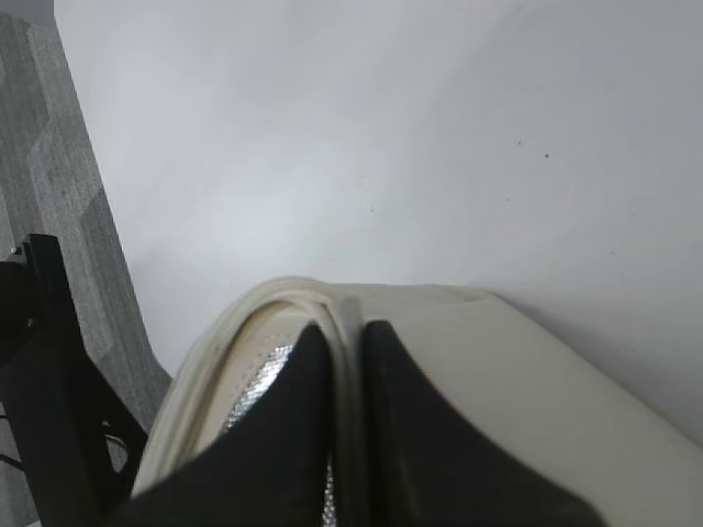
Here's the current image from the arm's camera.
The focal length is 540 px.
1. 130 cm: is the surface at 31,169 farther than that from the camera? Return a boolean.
true
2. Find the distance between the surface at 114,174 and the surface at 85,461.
about 21.1 cm
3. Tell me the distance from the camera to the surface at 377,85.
about 25.2 cm
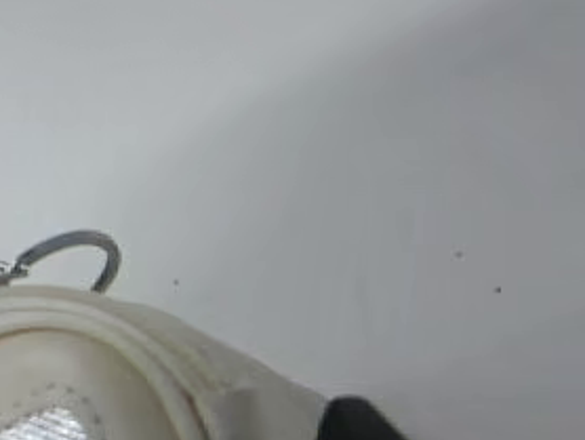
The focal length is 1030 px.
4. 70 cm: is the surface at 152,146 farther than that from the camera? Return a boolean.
false
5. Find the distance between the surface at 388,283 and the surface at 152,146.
about 8.2 cm
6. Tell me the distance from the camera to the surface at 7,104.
about 31.6 cm
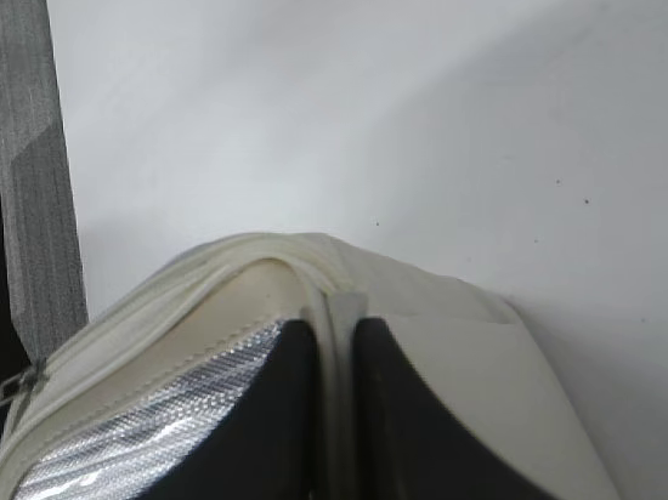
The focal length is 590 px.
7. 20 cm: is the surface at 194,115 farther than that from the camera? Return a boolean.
true
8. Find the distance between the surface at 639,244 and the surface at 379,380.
about 12.9 cm
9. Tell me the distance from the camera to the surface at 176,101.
about 34.5 cm
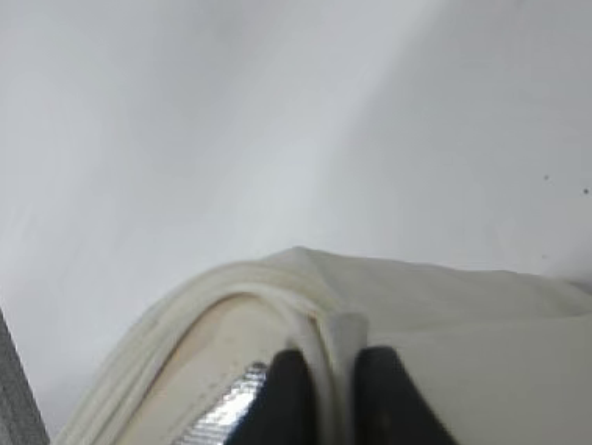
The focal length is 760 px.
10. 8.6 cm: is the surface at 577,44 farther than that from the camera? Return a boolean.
true
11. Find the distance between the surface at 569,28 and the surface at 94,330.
about 25.9 cm
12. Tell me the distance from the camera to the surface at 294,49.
about 28.3 cm
